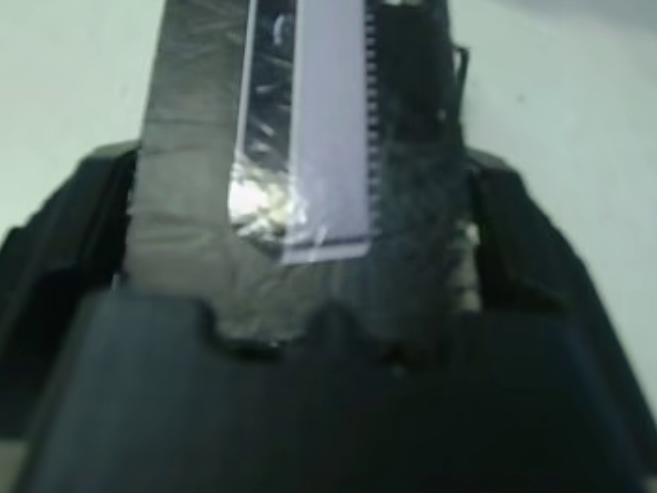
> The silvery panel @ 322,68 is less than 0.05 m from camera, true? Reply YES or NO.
NO
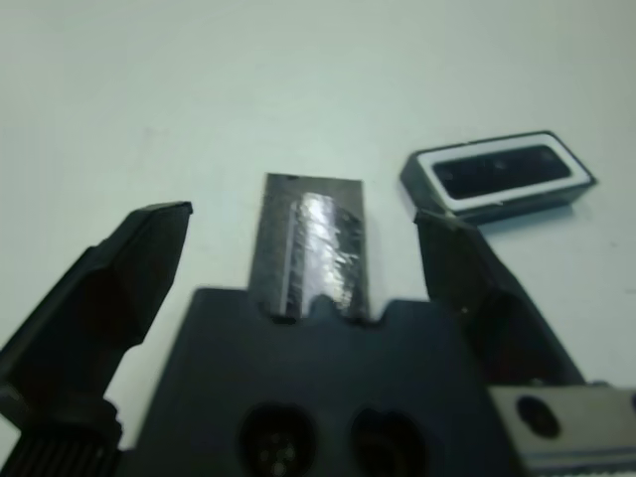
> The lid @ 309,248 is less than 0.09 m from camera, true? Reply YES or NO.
NO
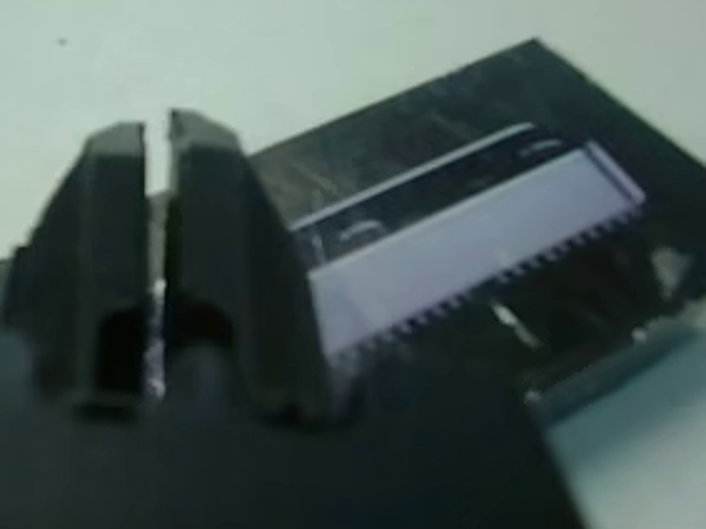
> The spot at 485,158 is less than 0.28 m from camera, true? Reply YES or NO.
YES
